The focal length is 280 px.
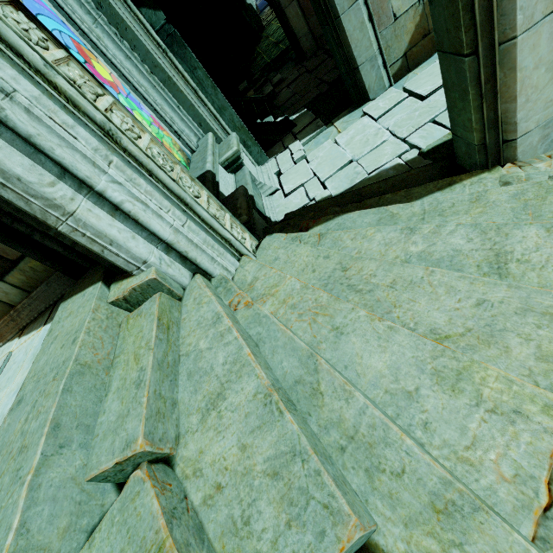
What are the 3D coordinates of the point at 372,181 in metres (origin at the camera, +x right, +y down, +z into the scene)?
(1.58, -1.55, 4.54)

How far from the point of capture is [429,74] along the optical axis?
5.18 meters

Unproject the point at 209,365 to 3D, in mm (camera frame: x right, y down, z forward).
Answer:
(-489, 653, 2020)

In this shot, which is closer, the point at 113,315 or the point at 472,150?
the point at 113,315

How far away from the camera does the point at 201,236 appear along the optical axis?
2.94 m

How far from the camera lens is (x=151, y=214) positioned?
255 cm

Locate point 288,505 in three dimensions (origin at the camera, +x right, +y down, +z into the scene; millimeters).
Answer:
(53, 1034, 1251)

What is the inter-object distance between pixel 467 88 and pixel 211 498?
3742mm

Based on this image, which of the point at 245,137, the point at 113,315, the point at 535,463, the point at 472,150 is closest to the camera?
the point at 535,463

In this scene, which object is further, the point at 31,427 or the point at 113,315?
the point at 113,315

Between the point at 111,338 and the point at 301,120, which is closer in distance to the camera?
the point at 111,338

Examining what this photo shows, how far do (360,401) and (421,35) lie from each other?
7.22 meters

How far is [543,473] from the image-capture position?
118cm

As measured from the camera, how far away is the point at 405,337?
1790 millimetres

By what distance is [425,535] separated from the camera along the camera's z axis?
110 centimetres

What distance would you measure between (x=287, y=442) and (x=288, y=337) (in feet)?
2.40

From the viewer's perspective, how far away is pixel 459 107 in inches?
111

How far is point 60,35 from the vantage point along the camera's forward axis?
419 centimetres

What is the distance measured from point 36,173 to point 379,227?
2.89m

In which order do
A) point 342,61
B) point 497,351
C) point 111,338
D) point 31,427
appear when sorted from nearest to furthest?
1. point 497,351
2. point 31,427
3. point 111,338
4. point 342,61

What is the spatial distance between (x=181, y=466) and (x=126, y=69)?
5.88 meters

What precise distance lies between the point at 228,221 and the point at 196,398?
82.0 inches

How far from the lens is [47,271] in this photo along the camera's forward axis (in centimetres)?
386
